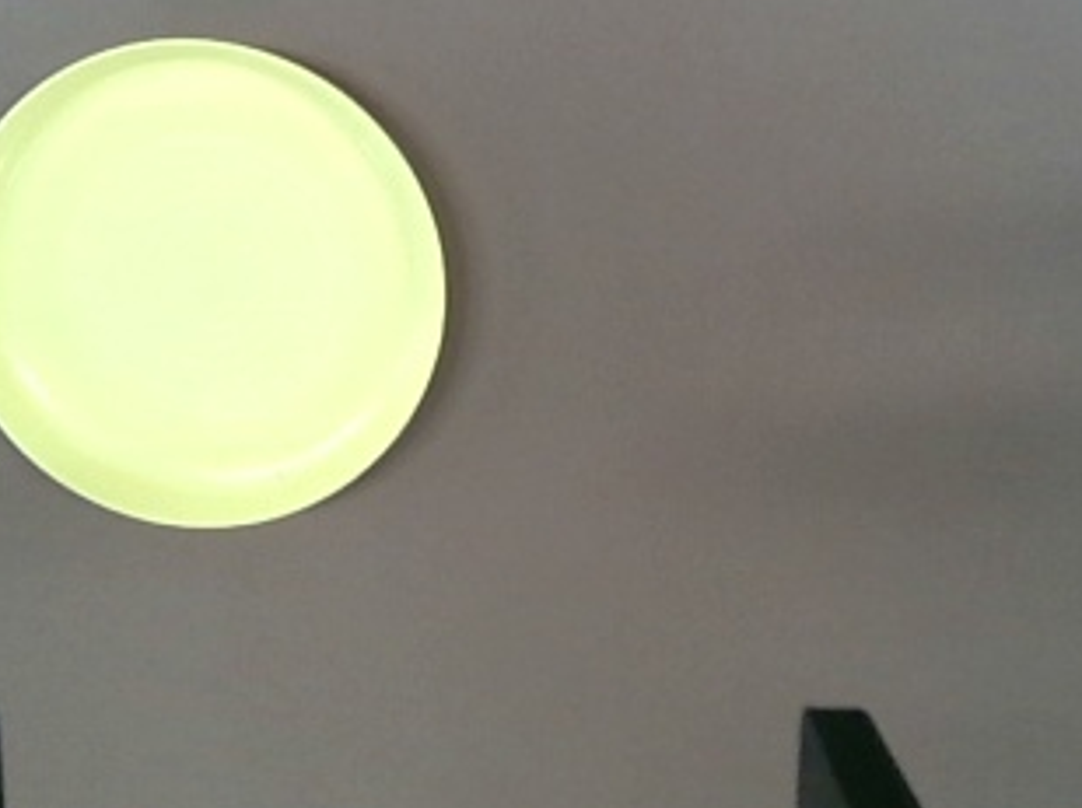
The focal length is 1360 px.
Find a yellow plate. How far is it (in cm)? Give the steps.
Location: (190, 246)
Opposite edges: (194, 40), (194, 522)
Apparent span = 522 − 40 = 482 px
Physical span ≈ 18.5 cm
Distance = focal length × physical span ÷ apparent span = 1360 × 18.5 ÷ 482 = 52.2 cm
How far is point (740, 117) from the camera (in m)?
0.502
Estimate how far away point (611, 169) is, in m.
0.507
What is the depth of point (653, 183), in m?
0.508
